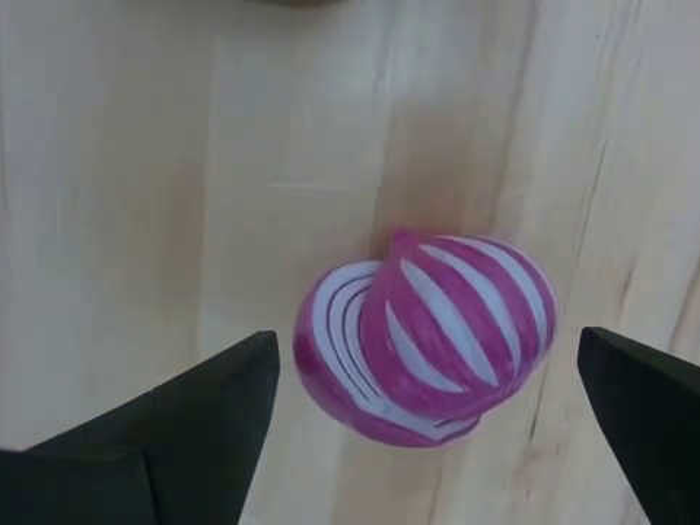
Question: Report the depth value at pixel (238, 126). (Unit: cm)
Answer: 12.1 centimeters

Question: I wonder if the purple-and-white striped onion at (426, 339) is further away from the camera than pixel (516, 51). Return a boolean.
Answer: false

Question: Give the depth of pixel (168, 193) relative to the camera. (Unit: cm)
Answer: 12.3 centimeters

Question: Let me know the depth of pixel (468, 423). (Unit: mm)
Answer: 113 millimeters

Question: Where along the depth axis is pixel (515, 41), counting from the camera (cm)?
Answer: 12.3 centimeters

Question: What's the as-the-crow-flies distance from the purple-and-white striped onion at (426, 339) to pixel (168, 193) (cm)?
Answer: 7.4 centimeters

